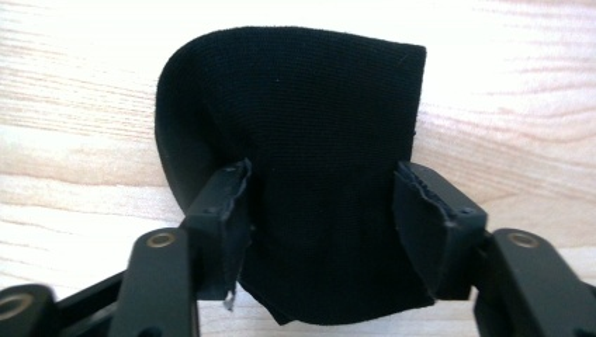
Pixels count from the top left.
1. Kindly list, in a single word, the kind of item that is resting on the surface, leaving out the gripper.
Fabric
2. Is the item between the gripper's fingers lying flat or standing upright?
It is lying flat on the surface.
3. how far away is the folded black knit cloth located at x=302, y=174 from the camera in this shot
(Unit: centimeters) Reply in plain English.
About 8.9cm.
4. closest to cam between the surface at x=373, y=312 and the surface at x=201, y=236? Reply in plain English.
The surface at x=201, y=236 is the nearer one.
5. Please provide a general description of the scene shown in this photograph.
A piece of dark, finely ribbed fabric lies on a pale surface with a wood-grain pattern. Two dark mechanical gripper fingers extend from the lower corners of the view, one on each side of the fabric.
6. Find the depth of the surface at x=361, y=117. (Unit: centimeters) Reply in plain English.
Around 9.4cm.
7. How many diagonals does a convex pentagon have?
A convex pentagon has five diagonals.
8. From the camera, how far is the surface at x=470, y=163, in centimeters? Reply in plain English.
Looks like 11.2cm.
